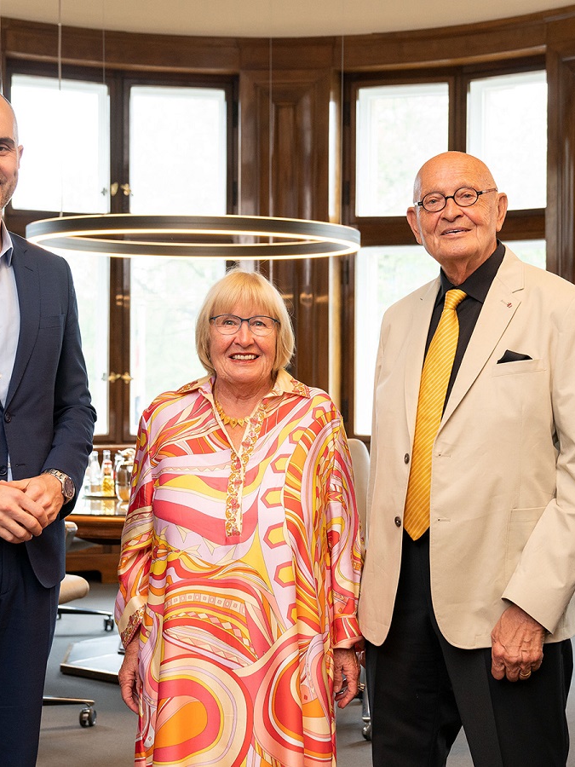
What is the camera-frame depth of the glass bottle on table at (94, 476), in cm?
596.7
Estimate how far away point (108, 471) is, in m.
5.840
